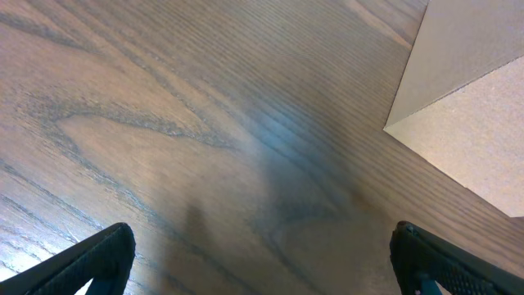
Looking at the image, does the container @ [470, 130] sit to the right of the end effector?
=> Yes
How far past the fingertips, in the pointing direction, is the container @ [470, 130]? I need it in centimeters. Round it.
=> 9
